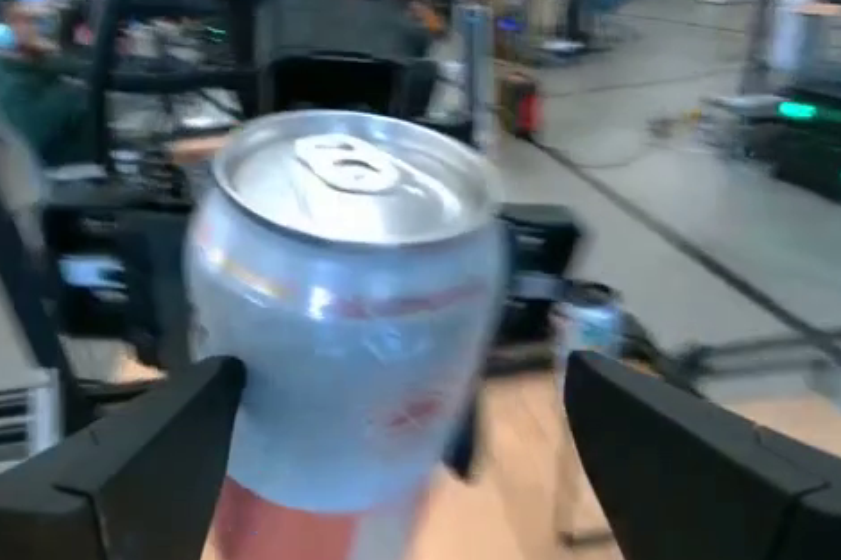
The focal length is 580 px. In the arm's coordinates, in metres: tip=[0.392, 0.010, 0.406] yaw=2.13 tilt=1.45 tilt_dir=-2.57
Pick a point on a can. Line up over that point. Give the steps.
Can: pixel (346, 246)
Where the gripper would land: (397, 377)
Error right in the picture ≈ -0.007 m
Error up in the picture ≈ 0.004 m
Picture right, in the arm's axes = (cos(yaw), sin(yaw)) = (cos(2.13), sin(2.13)) = (-0.531, 0.848)
Picture up, in the arm's axes = (-sin(yaw), cos(yaw)) = (-0.848, -0.531)
Move = error right × picture right + error up × picture up = -0.007 × (-0.531, 0.848) + 0.004 × (-0.848, -0.531) = (0.000, -0.008) m
New position = tip + move = (0.392, 0.010) + (0.000, -0.008) = (0.392, 0.002) m
Distance to move = √(0.000² + (-0.008)²) = 0.008 m
Lined up to begin with (within 0.02 m)? 0.008 < 0.02, so yes
